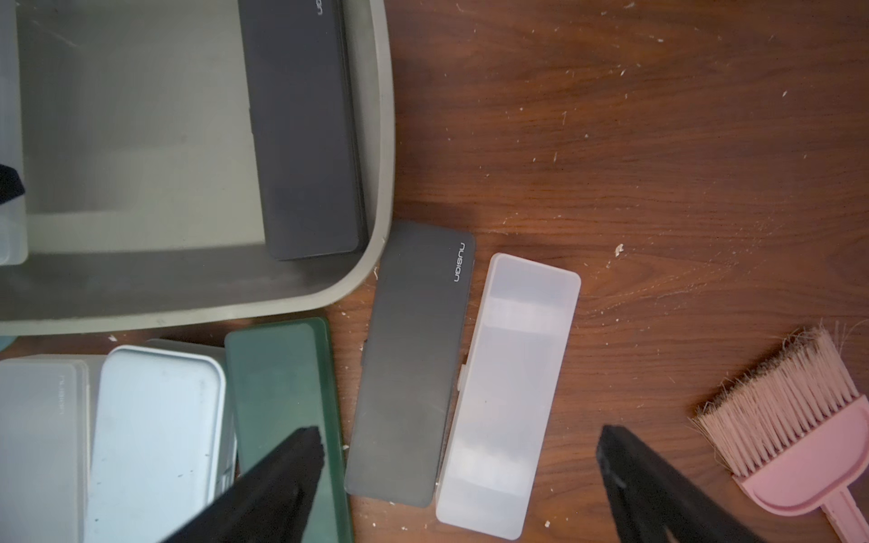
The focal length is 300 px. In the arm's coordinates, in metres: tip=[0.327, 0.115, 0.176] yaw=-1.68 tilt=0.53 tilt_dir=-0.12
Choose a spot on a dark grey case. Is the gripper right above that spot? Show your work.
Dark grey case: at (414, 367)
Going straight down, the gripper lands at: (446, 357)
Offset right in the picture ≈ -0.023 m
Offset up in the picture ≈ -0.008 m
Picture right, in the arm's axes = (cos(yaw), sin(yaw)) = (cos(-1.68), sin(-1.68)) = (-0.109, -0.994)
Picture up, in the arm's axes = (-sin(yaw), cos(yaw)) = (0.994, -0.109)
Move = offset right × picture right + offset up × picture up = -0.023 × (-0.109, -0.994) + (-0.008) × (0.994, -0.109) = (-0.005, 0.024) m
Target = tip + move = (0.327, 0.115) + (-0.005, 0.024) = (0.322, 0.139) m
Length of the move = √((-0.005)² + 0.024²) = 0.025 m
Lined up (within 0.02 m)? 0.025 ≥ 0.02, so no
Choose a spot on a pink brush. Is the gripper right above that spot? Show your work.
Pink brush: at (790, 423)
Going straight down, the gripper lands at: (446, 357)
Offset right in the picture ≈ 0.280 m
Offset up in the picture ≈ -0.053 m
Picture right, in the arm's axes = (cos(yaw), sin(yaw)) = (cos(-1.68), sin(-1.68)) = (-0.109, -0.994)
Picture up, in the arm's axes = (-sin(yaw), cos(yaw)) = (0.994, -0.109)
Move = offset right × picture right + offset up × picture up = 0.280 × (-0.109, -0.994) + (-0.053) × (0.994, -0.109) = (-0.083, -0.273) m
Target = tip + move = (0.327, 0.115) + (-0.083, -0.273) = (0.244, -0.158) m
Length of the move = √((-0.083)² + (-0.273)²) = 0.285 m
Lined up (within 0.02 m)? 0.285 ≥ 0.02, so no
